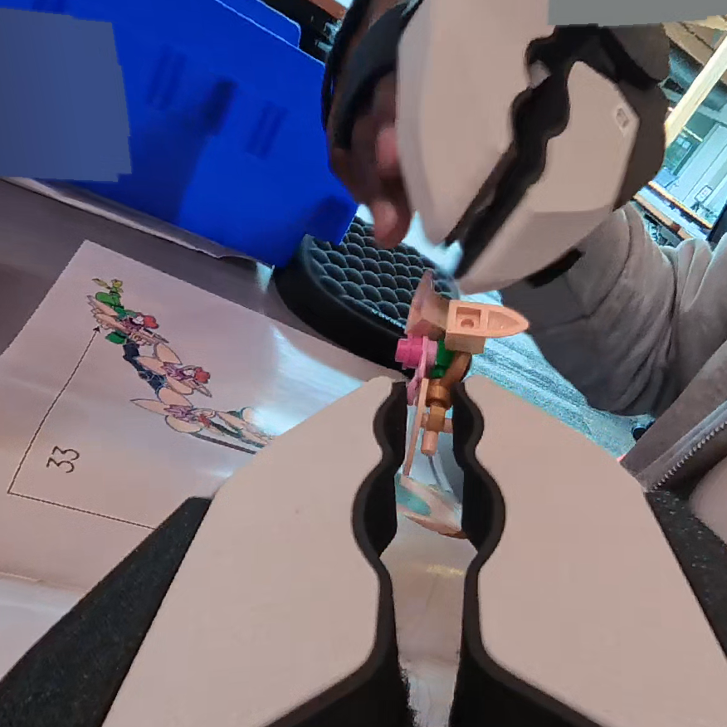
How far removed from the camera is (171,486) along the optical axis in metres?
0.217

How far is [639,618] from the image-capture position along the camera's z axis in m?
0.070

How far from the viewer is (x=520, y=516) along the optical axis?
8.7cm

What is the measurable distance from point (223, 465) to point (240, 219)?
0.540 feet

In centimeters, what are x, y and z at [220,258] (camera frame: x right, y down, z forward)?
(-7.4, -5.3, 37.7)

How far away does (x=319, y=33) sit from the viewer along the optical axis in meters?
1.680

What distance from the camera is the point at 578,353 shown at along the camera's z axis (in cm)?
37.5

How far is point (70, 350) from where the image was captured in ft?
0.821

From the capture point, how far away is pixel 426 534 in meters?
0.256

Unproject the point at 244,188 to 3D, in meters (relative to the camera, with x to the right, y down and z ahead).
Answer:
(-0.056, -0.083, 0.349)

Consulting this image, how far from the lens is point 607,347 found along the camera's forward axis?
0.366 m

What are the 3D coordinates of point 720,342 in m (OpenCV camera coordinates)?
(0.204, -0.011, 0.364)

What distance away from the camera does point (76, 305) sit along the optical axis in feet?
0.901
